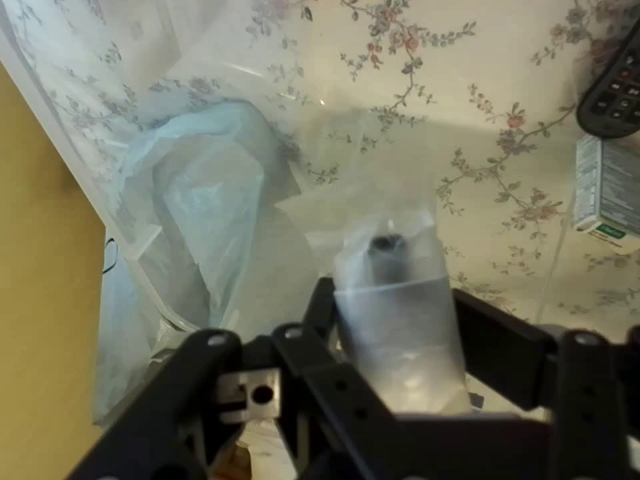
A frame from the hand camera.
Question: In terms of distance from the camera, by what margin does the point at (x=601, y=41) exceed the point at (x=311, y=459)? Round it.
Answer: 24 cm

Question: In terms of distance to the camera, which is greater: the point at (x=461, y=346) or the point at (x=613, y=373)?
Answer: the point at (x=461, y=346)

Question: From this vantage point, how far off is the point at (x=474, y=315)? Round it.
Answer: 15 cm

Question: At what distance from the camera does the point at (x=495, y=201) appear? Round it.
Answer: 46 cm

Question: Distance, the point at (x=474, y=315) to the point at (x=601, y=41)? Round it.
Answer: 29 cm

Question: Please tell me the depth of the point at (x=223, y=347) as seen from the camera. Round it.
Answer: 11 cm

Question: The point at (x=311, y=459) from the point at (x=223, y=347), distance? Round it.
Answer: 3 cm

